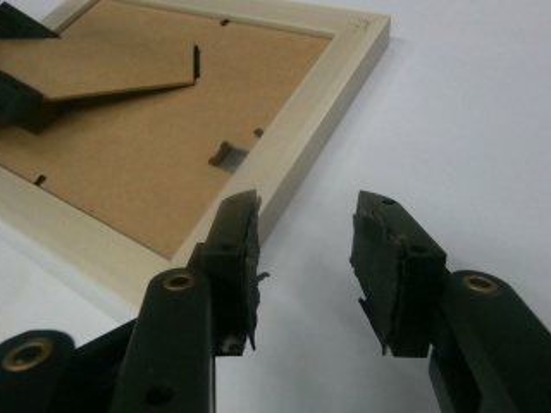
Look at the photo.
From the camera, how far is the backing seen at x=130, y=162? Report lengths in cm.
The depth is 19.0 centimetres.
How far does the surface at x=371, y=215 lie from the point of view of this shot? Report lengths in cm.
It's 9.3 centimetres away.
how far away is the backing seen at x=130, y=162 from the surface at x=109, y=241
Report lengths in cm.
Somewhere around 4.7 centimetres.
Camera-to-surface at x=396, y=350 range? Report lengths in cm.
Estimated at 8.0 centimetres.
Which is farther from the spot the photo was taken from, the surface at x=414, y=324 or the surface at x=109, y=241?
The surface at x=109, y=241 is deeper.
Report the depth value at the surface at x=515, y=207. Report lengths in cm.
Close to 15.9 centimetres.
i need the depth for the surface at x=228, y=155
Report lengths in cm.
I'd estimate 18.2 centimetres.
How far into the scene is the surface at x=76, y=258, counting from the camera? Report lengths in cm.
It's about 16.1 centimetres away.
